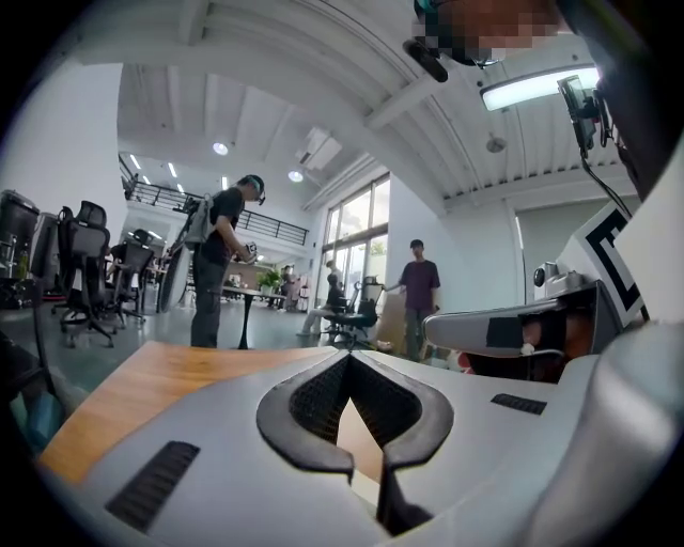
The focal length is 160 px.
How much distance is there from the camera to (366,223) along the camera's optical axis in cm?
465.4

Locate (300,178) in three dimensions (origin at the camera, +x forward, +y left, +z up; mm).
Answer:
(5346, 1694, 3450)

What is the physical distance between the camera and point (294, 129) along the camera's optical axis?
3.886 m

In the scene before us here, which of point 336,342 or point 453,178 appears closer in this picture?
point 453,178

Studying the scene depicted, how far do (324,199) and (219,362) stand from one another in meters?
6.528

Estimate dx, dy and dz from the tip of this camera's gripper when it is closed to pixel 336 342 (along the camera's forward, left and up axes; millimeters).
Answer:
(2599, 198, -1180)

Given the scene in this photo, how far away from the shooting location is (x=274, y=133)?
3961 millimetres

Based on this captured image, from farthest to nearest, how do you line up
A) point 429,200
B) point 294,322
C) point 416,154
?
point 294,322
point 429,200
point 416,154

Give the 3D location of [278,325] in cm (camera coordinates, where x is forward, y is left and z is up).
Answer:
(329.5, 150.0, -116.1)

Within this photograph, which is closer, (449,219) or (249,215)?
(449,219)

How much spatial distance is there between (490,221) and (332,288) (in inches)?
114.48

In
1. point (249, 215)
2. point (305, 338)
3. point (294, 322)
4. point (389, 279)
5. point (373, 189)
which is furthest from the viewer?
point (249, 215)

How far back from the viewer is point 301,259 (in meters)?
6.719

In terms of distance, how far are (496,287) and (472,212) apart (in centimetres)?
125.2

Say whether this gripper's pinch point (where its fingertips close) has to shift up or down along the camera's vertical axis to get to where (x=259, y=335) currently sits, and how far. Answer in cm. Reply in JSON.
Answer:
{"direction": "down", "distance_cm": 98.4}

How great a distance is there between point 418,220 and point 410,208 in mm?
361

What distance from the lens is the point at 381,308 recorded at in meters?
3.182

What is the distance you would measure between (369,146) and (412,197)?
2055mm

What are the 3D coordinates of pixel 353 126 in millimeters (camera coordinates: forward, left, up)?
(1244, -60, 1409)

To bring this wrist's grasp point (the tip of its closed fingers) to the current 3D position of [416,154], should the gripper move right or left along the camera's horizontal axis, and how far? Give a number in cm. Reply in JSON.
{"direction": "right", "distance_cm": 89.7}

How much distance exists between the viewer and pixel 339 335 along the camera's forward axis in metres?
3.039

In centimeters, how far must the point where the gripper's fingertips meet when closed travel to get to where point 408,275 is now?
229.5

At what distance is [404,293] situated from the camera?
2.765 metres

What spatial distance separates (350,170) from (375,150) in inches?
140.26

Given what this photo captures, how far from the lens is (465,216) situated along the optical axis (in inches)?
88.11

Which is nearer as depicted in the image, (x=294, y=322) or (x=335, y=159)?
(x=294, y=322)

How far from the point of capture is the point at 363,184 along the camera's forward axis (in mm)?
4975
